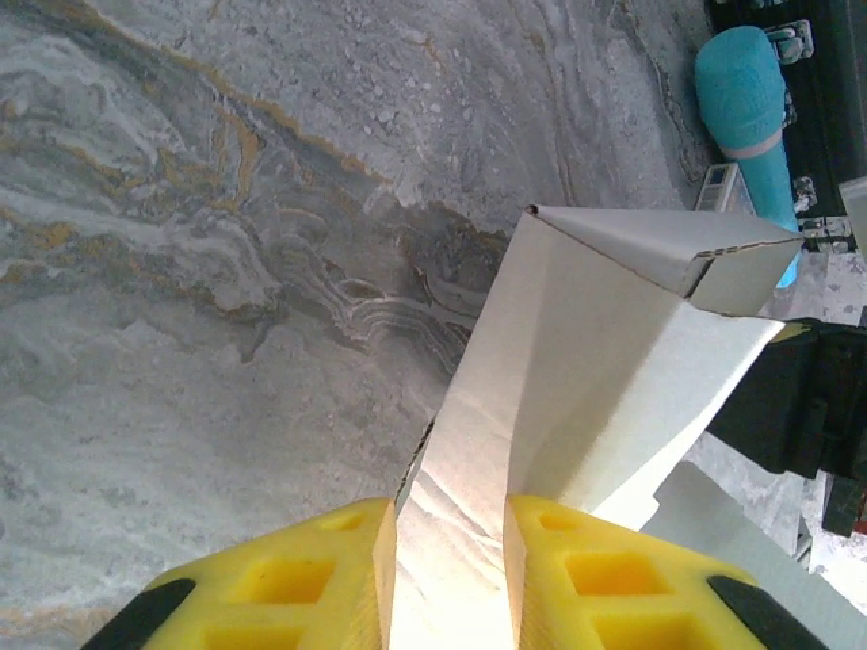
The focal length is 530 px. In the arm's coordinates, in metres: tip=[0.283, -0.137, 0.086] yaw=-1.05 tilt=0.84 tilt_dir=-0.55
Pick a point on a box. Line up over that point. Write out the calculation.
Box: pixel (596, 393)
Where the gripper would land: (257, 437)
Error right in the image ≈ 0.019 m
Error up in the image ≈ 0.023 m
Image right, in the arm's axes = (cos(yaw), sin(yaw)) = (cos(-1.05), sin(-1.05)) = (0.498, -0.867)
Image up, in the arm's axes = (-sin(yaw), cos(yaw)) = (0.867, 0.498)
Move = error right · image right + error up · image up = 0.019 · (0.498, -0.867) + 0.023 · (0.867, 0.498) = (0.029, -0.005) m
Target = tip + move = (0.283, -0.137) + (0.029, -0.005) = (0.312, -0.142) m
Distance to move = √(0.029² + (-0.005)²) = 0.029 m
Lined up before moving (within 0.02 m)? 0.029 ≥ 0.02, so no
